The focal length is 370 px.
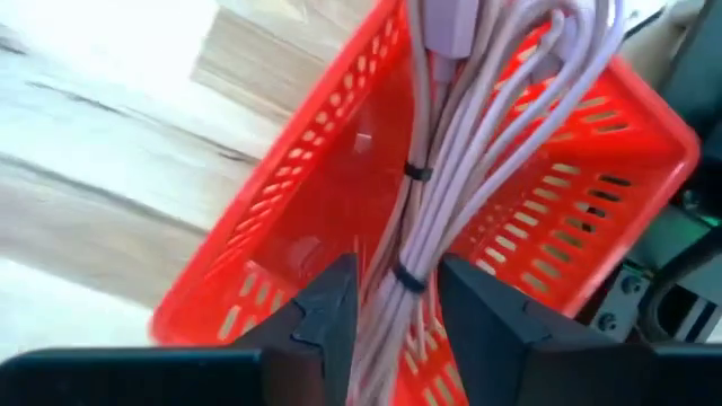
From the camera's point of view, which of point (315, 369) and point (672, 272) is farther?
point (672, 272)

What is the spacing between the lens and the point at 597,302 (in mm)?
169

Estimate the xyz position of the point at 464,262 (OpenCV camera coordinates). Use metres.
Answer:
(0.025, 0.015, 0.097)

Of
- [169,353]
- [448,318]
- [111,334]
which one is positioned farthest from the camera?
[111,334]

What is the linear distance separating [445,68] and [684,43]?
0.131m

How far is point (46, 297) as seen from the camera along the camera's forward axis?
0.158 m

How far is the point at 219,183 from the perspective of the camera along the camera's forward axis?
16.0 cm

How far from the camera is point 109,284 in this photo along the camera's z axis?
0.528 ft

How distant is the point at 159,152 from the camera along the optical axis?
6.05 inches

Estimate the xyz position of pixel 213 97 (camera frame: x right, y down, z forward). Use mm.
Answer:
(-65, -45, 153)

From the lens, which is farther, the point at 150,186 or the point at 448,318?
the point at 150,186

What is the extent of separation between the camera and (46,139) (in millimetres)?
146

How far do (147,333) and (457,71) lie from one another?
17.3cm

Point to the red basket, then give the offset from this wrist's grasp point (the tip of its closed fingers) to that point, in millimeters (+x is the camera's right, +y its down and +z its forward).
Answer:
(337,203), offset (-24, -19, 56)

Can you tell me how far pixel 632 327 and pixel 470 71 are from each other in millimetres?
159

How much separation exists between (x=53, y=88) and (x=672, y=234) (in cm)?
26.9

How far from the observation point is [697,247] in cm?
15.9

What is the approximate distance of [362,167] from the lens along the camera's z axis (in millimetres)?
164
